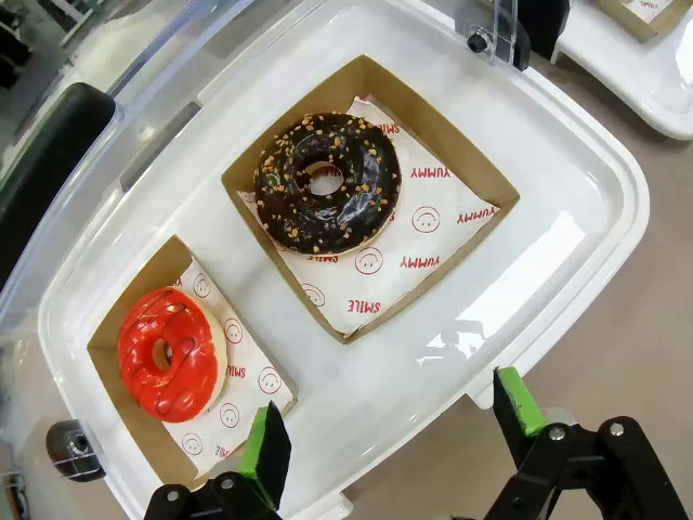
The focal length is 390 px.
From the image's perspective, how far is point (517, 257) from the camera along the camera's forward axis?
224mm

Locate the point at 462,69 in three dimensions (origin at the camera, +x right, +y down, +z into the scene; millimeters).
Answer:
(82, -136, 243)

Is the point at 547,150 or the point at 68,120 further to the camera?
the point at 547,150

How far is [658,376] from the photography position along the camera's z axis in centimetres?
19.8

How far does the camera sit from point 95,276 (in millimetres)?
292

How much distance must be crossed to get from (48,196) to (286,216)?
0.516 feet

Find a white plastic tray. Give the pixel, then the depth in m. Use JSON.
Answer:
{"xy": [563, 205], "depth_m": 0.219}

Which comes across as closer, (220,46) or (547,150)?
(547,150)

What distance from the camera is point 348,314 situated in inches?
9.55

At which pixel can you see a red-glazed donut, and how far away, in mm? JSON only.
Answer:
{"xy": [167, 352], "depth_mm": 243}

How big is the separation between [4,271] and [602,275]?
0.876 feet

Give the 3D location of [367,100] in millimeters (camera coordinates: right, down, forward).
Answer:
(15, -115, 256)

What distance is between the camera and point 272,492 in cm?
9.6

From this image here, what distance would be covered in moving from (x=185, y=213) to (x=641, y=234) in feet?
1.030

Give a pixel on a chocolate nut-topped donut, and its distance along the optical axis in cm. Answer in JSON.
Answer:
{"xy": [327, 183], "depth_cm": 24.1}

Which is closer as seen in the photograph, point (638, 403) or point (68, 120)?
point (68, 120)

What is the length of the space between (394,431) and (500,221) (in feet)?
0.470

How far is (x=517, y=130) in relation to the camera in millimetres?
230

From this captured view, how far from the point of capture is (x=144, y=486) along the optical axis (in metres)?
0.259

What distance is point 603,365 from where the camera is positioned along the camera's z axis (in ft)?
0.686
